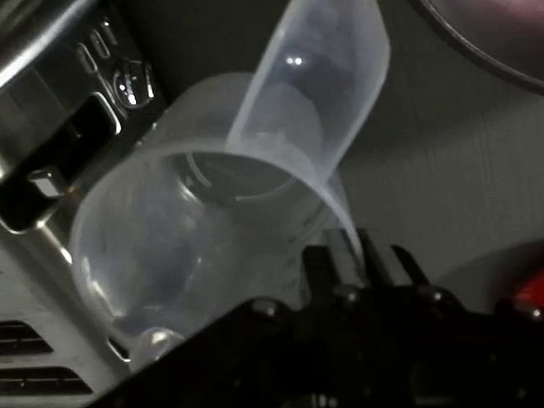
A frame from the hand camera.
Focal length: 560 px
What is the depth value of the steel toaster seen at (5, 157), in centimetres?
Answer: 27.9
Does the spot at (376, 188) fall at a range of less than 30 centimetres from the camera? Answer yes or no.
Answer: no
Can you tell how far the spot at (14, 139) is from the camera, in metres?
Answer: 0.283
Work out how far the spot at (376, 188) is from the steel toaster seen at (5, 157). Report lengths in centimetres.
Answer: 27.2
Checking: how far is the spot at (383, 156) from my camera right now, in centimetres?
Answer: 42.3
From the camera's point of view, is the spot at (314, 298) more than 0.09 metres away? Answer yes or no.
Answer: yes
